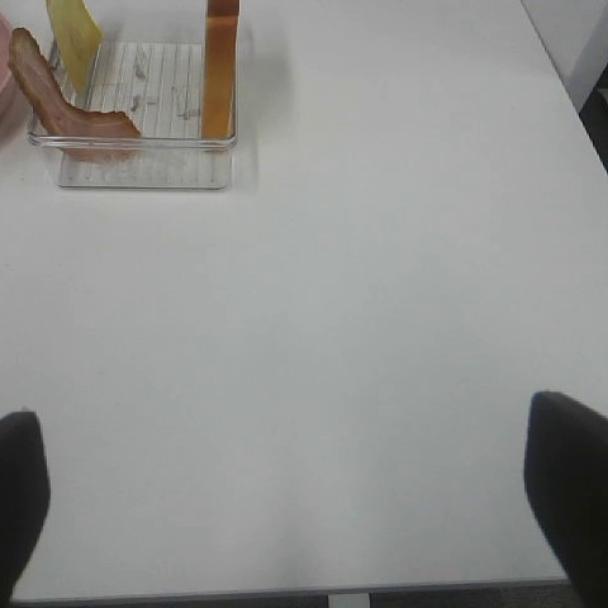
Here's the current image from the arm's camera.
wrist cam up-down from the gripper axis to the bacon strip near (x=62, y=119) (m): up 0.021
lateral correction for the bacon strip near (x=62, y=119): left
